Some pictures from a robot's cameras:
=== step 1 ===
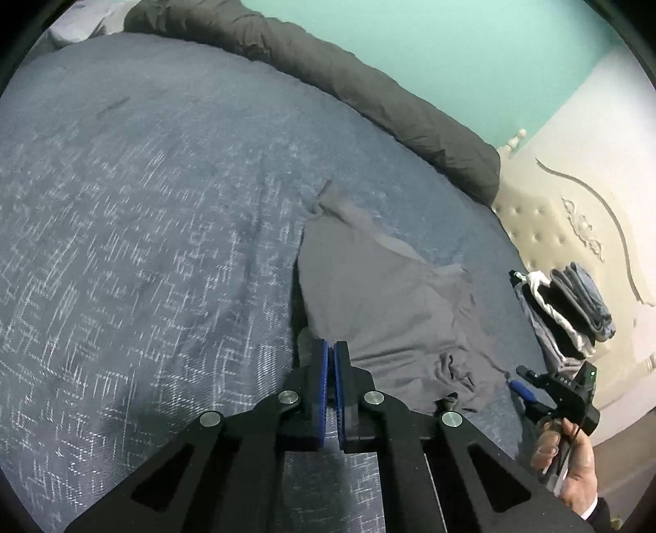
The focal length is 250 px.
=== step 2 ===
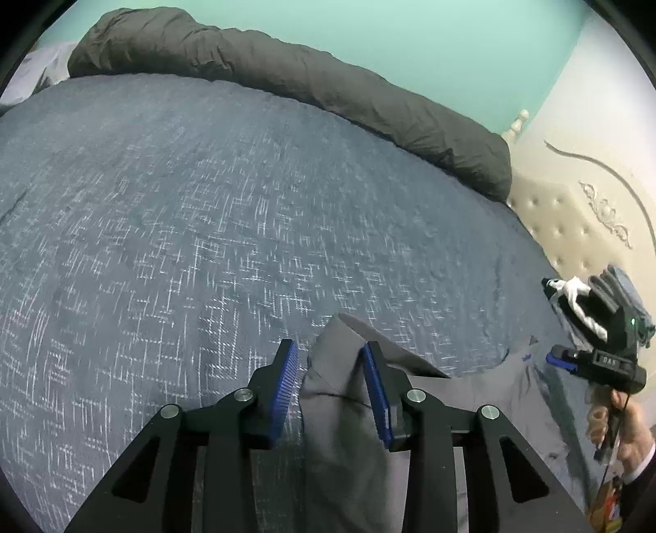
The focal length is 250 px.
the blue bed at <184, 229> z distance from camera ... 17.3 cm.
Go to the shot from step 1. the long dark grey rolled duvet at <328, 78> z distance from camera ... 66.1 cm.
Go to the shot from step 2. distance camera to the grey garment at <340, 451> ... 11.9 cm.
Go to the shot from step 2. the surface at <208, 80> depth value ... 46.7 cm.
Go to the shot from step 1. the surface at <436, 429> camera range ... 6.5 cm.
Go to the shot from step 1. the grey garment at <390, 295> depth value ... 22.8 cm.
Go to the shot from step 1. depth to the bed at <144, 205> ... 15.3 cm.
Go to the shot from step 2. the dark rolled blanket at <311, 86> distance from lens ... 56.8 cm.
